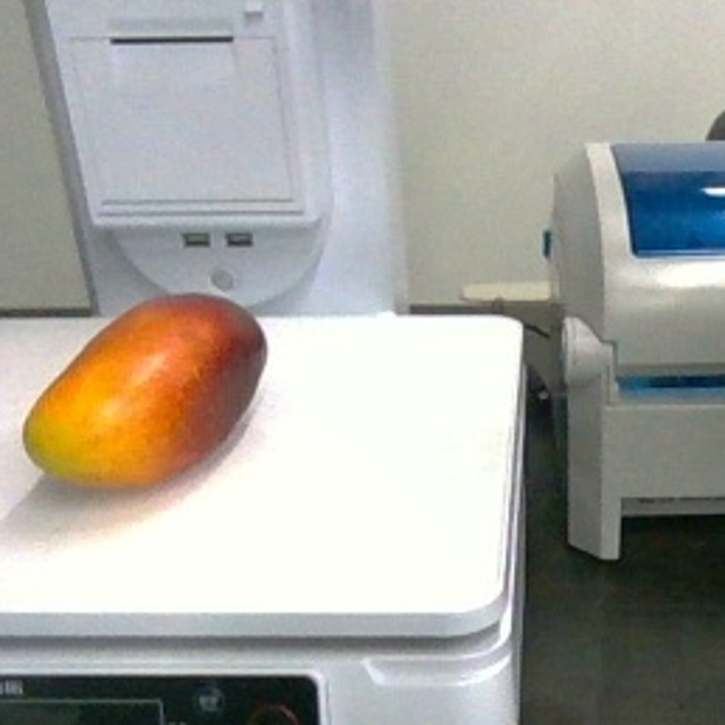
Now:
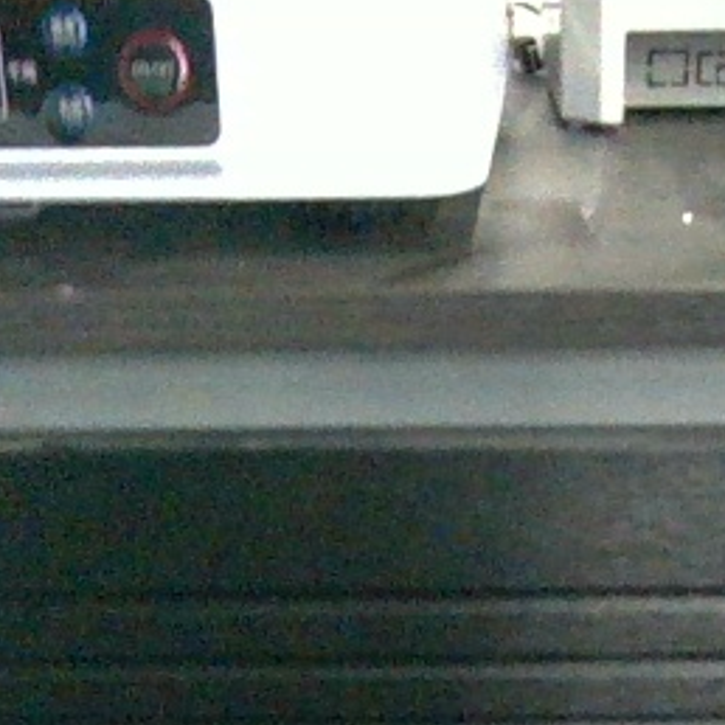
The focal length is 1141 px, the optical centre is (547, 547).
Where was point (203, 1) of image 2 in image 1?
[311, 682]
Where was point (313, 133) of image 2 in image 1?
out of view
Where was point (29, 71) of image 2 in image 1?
out of view
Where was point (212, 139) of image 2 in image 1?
out of view
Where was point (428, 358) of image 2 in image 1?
out of view
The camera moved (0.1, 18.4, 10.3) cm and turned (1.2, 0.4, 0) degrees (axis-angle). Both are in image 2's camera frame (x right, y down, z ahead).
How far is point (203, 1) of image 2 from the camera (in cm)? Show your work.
In image 1: (311, 682)
Lens distortion: small
Without the rotation = (311, 682) rotated by (-1.2, -0.4, 0) degrees = (302, 707)
Disparity in y = 707 - 1 = 706 px
Pixels from centre = 707 - 547 = 160 px
Depth = (focal length * move down - pixels from centre * move ahead) / disparity = (1141 * 18.4 - 160 * 10.3) / 706 = (20994.4 - 1648) / 706 = 19346.4 / 706 = 27.4 cm
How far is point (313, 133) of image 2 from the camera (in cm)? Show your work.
In image 1: out of view, so can't triangulate
Estimated depth: about 28.4 cm
